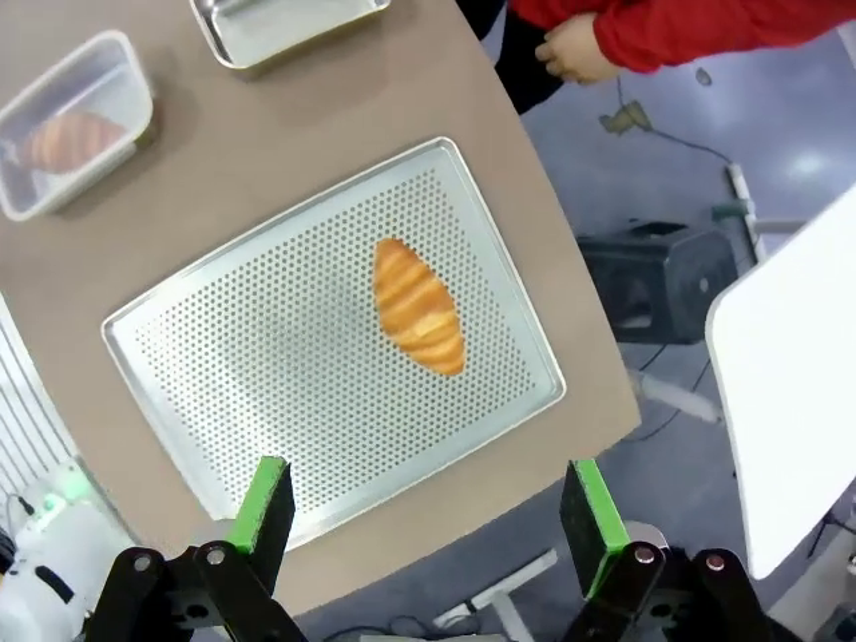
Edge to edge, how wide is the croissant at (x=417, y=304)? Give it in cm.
7cm or so.

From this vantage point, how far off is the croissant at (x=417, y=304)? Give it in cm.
I'd estimate 44cm.

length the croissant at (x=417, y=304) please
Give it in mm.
Around 132mm, longest side.

